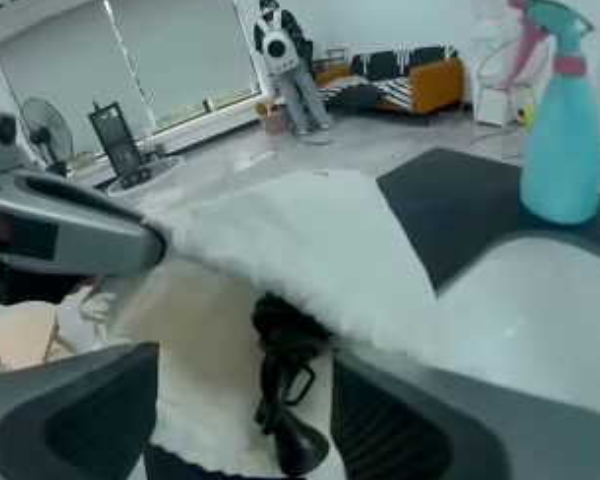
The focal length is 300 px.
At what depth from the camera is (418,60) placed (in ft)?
8.941

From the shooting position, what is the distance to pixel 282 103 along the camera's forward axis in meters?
3.351

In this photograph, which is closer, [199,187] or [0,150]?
[0,150]

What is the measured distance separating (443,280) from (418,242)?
5.3cm

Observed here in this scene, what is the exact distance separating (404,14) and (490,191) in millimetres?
3358

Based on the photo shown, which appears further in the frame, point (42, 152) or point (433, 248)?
point (42, 152)

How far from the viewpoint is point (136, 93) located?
11.216ft

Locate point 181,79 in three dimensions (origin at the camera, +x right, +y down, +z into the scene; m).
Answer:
(-1.627, -2.296, 3.630)

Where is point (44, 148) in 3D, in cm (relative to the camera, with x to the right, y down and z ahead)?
(-267.2, -93.6, 231.7)

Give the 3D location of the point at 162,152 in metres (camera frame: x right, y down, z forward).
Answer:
(-1.837, -1.178, 3.594)

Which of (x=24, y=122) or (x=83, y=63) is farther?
(x=83, y=63)

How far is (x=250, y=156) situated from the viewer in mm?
2991

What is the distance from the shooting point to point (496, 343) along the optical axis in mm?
196

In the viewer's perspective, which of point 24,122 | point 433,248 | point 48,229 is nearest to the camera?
point 48,229

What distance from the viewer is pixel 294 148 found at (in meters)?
2.876

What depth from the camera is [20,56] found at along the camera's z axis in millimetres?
2408

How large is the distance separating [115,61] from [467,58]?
419.6cm

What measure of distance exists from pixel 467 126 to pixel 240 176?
2.054 m

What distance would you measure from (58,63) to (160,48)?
1464 mm

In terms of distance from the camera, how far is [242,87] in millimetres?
4109

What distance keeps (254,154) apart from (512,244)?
299.2 centimetres

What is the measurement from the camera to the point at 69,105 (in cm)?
304.5

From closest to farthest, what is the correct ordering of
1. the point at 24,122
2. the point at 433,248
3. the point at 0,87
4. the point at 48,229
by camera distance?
the point at 48,229 < the point at 433,248 < the point at 24,122 < the point at 0,87
